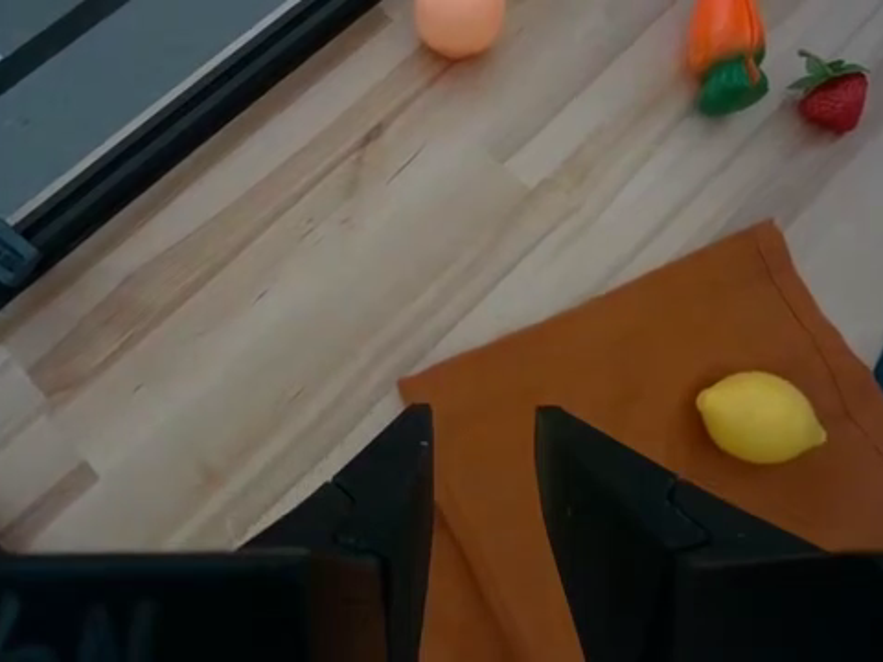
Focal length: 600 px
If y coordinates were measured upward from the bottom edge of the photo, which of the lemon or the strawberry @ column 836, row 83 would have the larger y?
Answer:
the strawberry
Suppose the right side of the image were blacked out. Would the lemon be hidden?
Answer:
yes
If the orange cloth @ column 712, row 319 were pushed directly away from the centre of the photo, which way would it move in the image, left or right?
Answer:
right
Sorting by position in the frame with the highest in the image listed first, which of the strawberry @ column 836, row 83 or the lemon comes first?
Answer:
the strawberry
